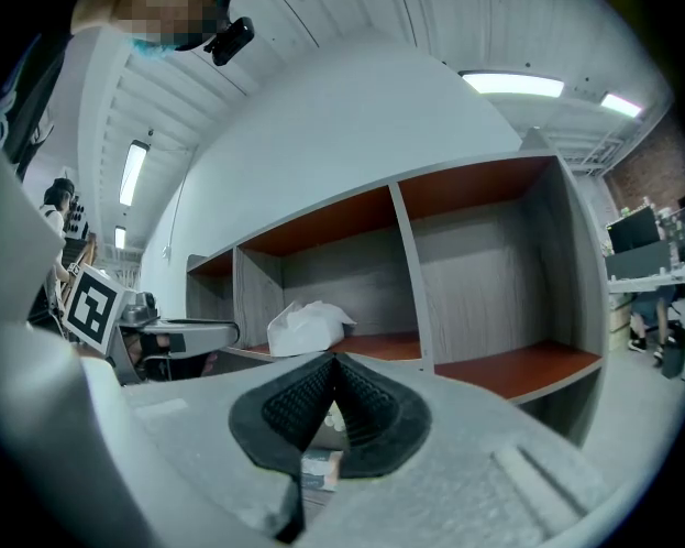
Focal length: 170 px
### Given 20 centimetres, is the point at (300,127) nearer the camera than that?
nope

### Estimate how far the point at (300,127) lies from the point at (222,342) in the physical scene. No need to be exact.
They're about 64 centimetres apart.

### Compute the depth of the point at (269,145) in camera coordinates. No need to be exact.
Depth: 49 centimetres.

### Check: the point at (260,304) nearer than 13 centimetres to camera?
nope

